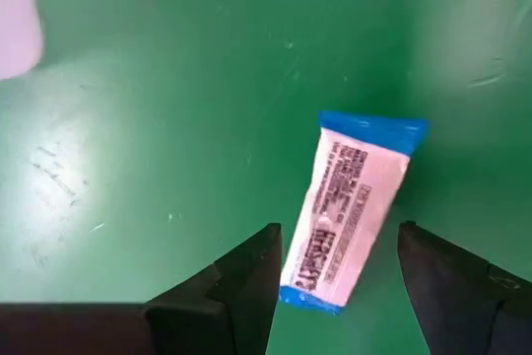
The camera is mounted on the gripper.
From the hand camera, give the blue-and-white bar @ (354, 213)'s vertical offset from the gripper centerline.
0.6 centimeters up
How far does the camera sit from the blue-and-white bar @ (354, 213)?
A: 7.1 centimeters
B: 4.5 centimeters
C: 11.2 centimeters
C
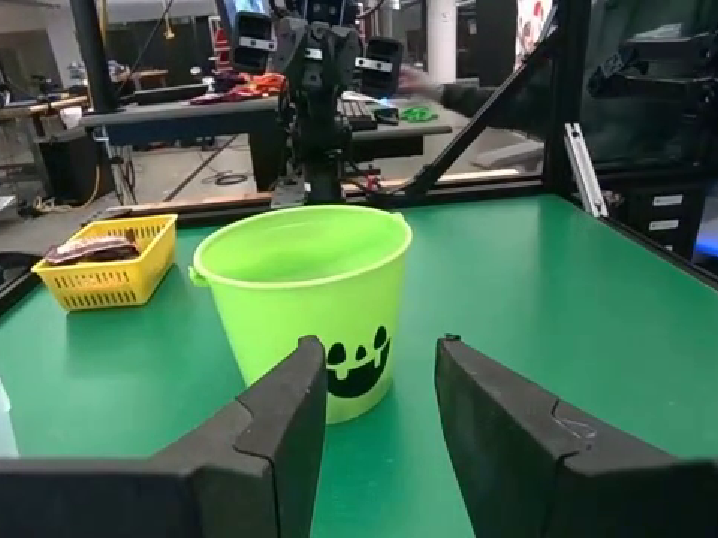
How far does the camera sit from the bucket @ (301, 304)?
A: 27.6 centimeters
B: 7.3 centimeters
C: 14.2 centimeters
A
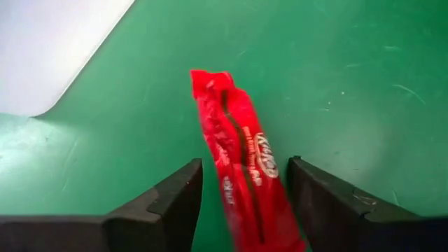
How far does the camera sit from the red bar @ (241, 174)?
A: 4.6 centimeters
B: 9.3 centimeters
B
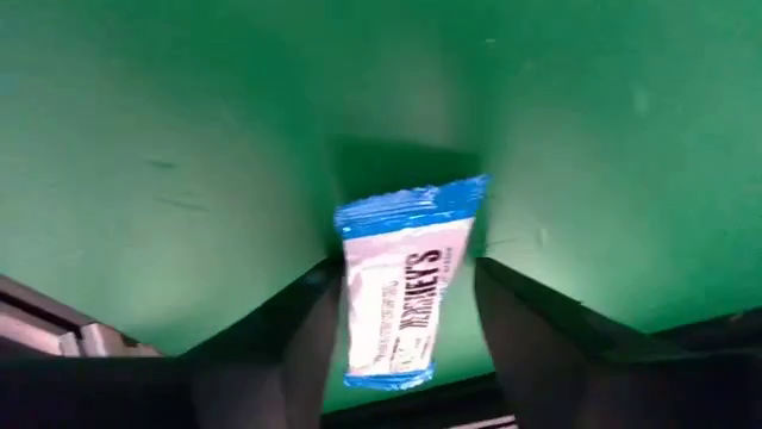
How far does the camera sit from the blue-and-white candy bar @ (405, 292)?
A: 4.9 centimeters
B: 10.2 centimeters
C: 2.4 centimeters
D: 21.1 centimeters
B
